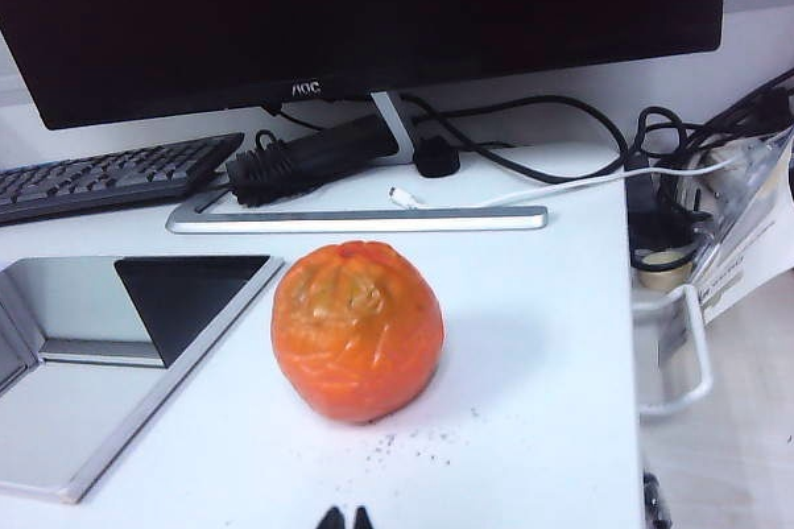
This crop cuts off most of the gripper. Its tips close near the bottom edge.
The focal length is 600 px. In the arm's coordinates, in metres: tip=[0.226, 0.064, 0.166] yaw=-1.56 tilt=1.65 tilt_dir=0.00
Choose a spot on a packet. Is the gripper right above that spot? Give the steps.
Packet: at (747, 240)
Where the gripper would land: below the image
Offset right in the image ~ 0.173 m
Offset up in the image ~ 0.228 m
Image right, in the arm's axes = (cos(yaw), sin(yaw)) = (cos(-1.56), sin(-1.56)) = (0.011, -1.000)
Image up, in the arm's axes = (-sin(yaw), cos(yaw)) = (1.000, 0.011)
Move = offset right * image right + offset up * image up = 0.173 * (0.011, -1.000) + 0.228 * (1.000, 0.011) = (0.230, -0.170) m
Target = tip + move = (0.226, 0.064) + (0.230, -0.170) = (0.456, -0.106) m
Length of the move = sqrt(0.230**2 + (-0.170)**2) = 0.286 m
Lined up (within 0.02 m)? 0.286 >= 0.02, so no
